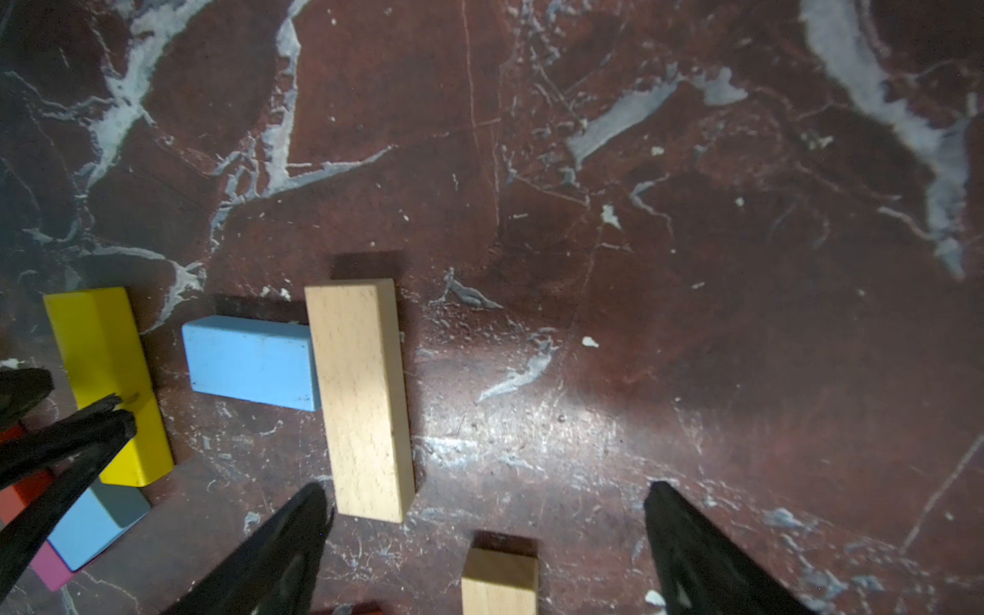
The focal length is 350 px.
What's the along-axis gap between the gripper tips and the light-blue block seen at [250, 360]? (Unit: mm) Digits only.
50

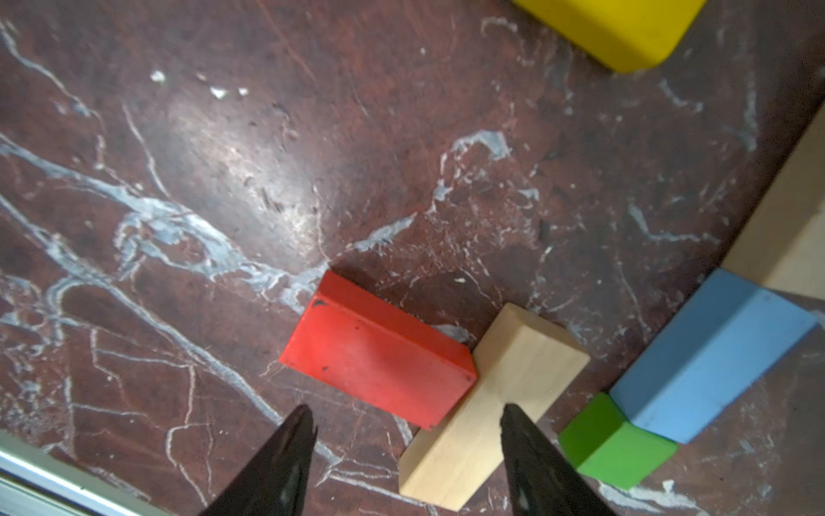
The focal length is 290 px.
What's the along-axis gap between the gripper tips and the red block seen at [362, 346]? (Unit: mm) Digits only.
8

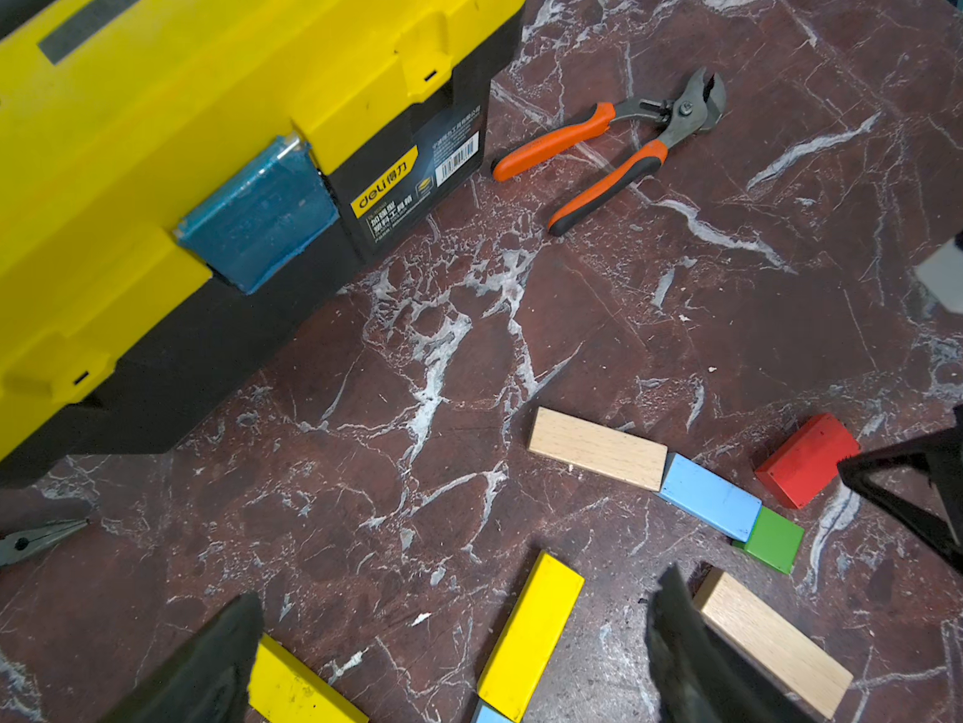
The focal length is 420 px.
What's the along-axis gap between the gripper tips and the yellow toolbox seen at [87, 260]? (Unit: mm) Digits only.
100

